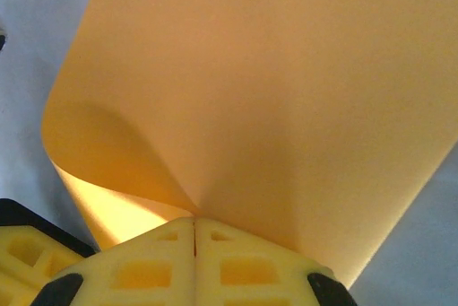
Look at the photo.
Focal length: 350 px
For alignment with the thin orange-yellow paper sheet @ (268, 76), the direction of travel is right.
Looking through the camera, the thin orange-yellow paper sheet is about eight centimetres away.
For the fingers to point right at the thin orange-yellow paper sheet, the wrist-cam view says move up.
